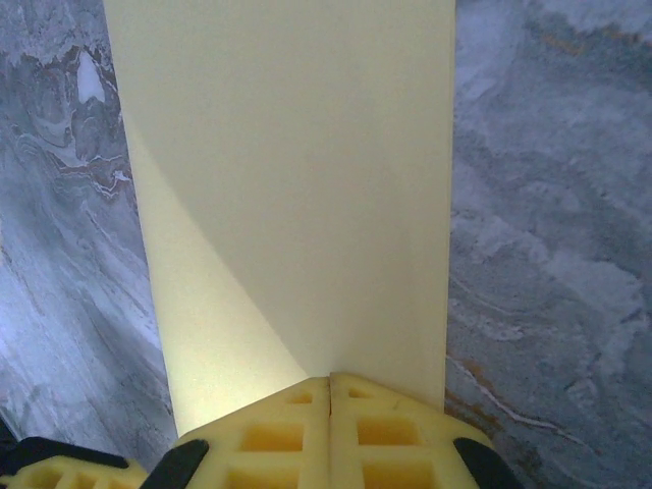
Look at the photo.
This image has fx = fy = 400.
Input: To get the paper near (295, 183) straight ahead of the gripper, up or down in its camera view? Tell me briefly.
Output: Go up to aim at the paper near (295, 183).
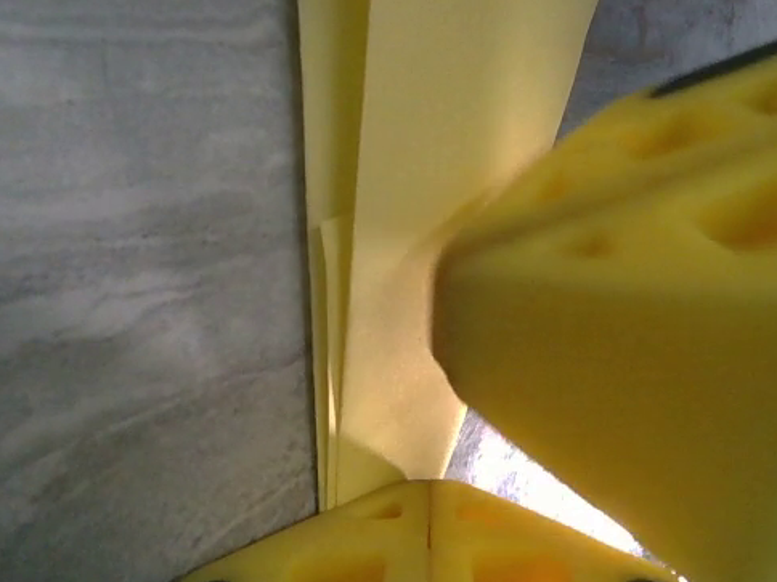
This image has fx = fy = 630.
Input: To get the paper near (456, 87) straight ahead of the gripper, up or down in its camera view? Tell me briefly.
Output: Go up to aim at the paper near (456, 87).
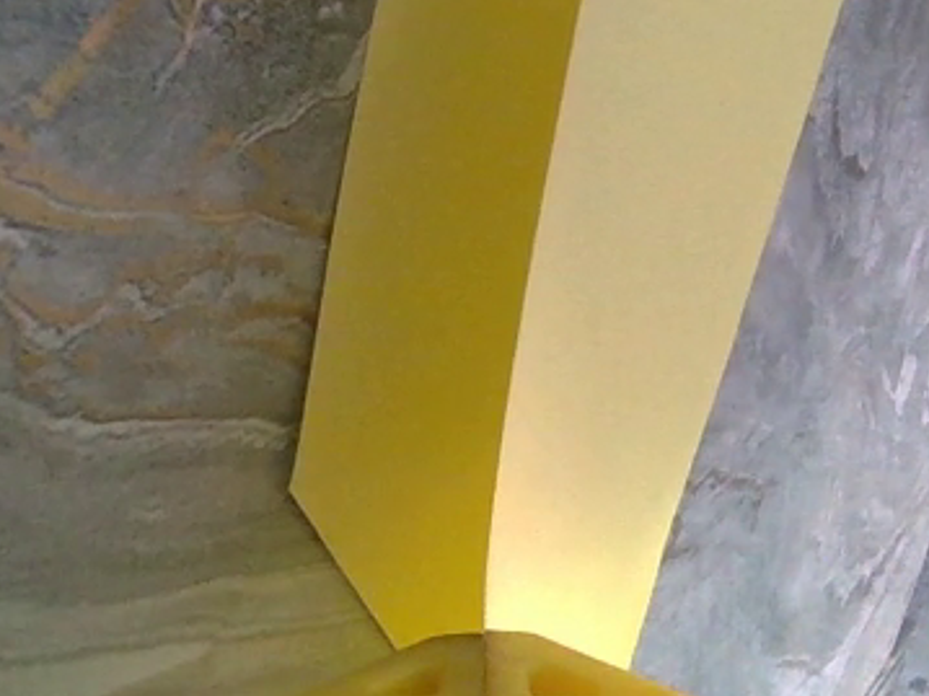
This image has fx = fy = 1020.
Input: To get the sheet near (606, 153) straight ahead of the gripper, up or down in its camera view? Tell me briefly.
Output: Go up to aim at the sheet near (606, 153).
